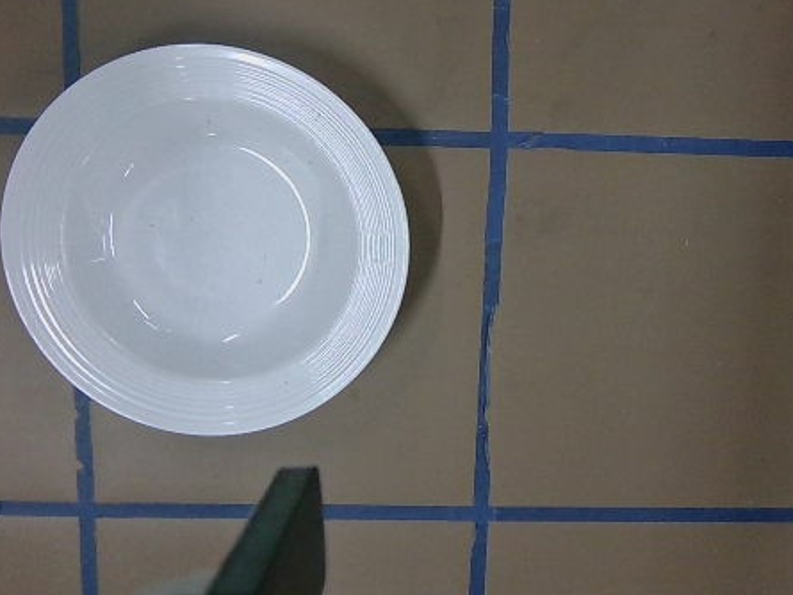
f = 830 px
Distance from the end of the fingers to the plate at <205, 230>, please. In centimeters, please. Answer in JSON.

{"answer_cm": 37.8}

